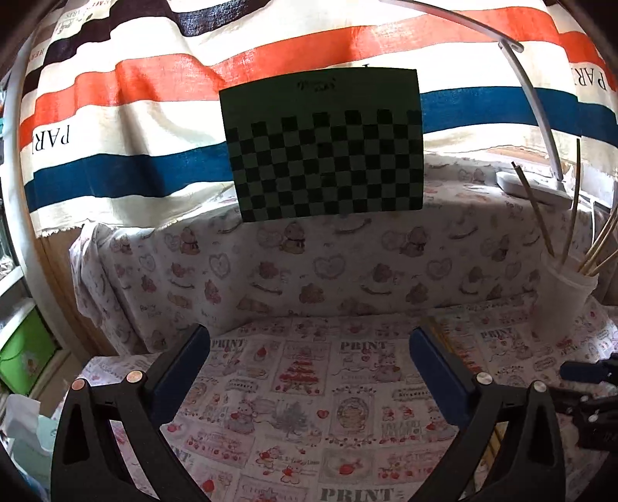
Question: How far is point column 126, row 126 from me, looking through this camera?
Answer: 8.3 in

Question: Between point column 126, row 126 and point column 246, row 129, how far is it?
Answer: 8.1 in

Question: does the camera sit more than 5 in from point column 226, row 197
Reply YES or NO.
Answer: YES

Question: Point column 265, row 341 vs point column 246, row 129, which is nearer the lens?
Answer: point column 246, row 129

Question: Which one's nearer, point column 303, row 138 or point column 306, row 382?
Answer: point column 303, row 138

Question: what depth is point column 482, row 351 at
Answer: 7.8 in

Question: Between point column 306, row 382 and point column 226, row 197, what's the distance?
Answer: 9.9 in

